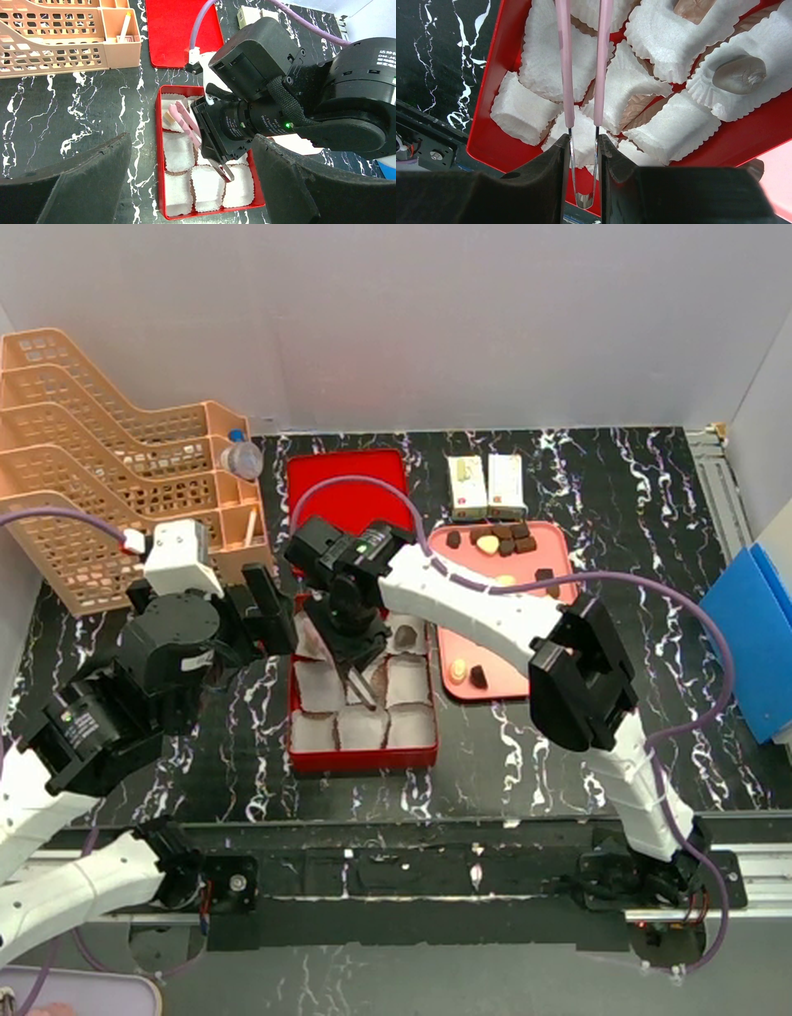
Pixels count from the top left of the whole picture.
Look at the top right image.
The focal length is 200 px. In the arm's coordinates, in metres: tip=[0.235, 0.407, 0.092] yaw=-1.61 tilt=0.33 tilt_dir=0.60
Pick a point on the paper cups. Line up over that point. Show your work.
Paper cups: pixel (522, 112)
Where the gripper would land: (597, 96)
Offset right in the picture: about -0.090 m
Offset up in the picture: about -0.034 m
Picture right, in the arm's axes = (cos(yaw), sin(yaw)) = (cos(-1.61), sin(-1.61)) = (-0.039, -0.999)
Picture up, in the arm's axes = (-sin(yaw), cos(yaw)) = (0.999, -0.039)
Move = offset right * picture right + offset up * picture up = -0.090 * (-0.039, -0.999) + (-0.034) * (0.999, -0.039) = (-0.030, 0.091) m
Target = tip + move = (0.235, 0.407) + (-0.030, 0.091) = (0.205, 0.498) m
Distance to move = sqrt((-0.030)^2 + 0.091^2) = 0.096 m
Lined up before moving (within 0.02 m)? 0.096 >= 0.02, so no
